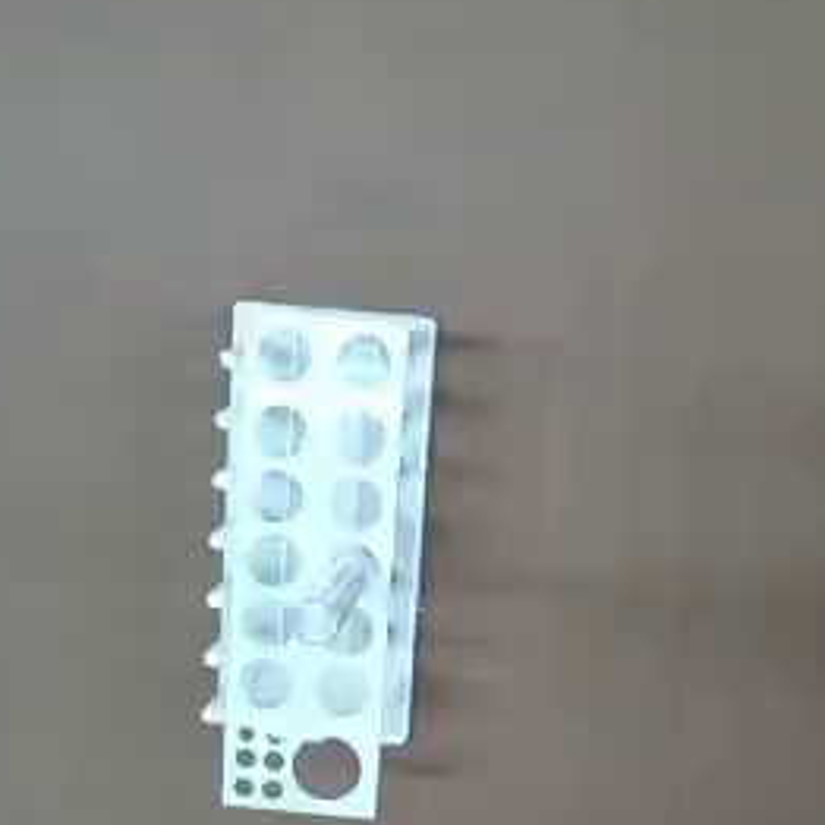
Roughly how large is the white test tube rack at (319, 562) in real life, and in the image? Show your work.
Actual span ≈ 22.5 cm
Edge pixels: (302, 813), (331, 310)
Apparent span = √((331 − 302)² + (813 − 310)²) = 504 px
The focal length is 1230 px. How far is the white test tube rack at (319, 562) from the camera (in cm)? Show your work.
Depth = focal length × actual span / apparent span = 1230 × 22.5 / 504 = 54.9 cm
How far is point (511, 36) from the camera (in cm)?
58.4
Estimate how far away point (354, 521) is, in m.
0.526
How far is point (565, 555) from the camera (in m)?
0.622
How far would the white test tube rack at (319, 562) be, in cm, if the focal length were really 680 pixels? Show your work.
Depth = focal length × actual span / apparent span = 680 × 22.5 / 504 = 30.4 cm
